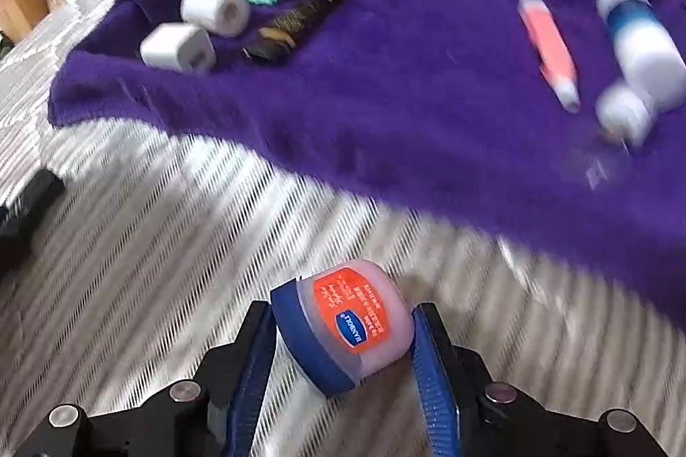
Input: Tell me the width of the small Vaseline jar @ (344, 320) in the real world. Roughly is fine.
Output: about 3 centimeters
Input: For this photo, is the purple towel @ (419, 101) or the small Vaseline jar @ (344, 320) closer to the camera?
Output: the small Vaseline jar
